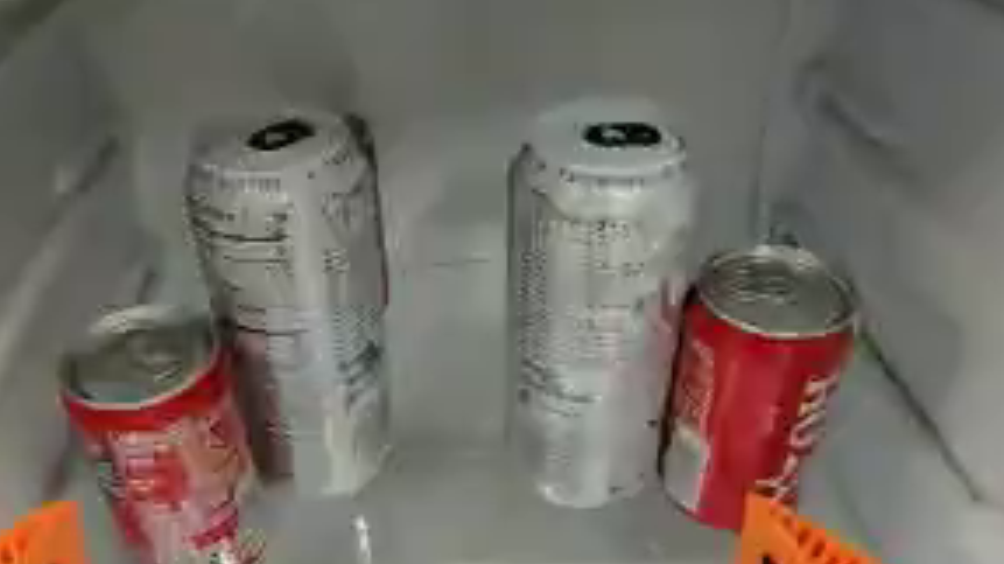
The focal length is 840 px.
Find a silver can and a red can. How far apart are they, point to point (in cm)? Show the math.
Silver can: at (599, 173), depth ≈ 26.1 cm
Red can: at (771, 320), depth ≈ 28.5 cm
Offset across the image ≈ 7.8 cm
Depth offset = 28.5 − 26.1 = 2.4 cm
Straight-line distance = √(offset across the image² + depth offset²) = √(7.8² + 2.4²) = 8.2 cm
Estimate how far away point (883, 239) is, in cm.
39.6
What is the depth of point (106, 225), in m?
0.444
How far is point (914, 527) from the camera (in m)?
0.350
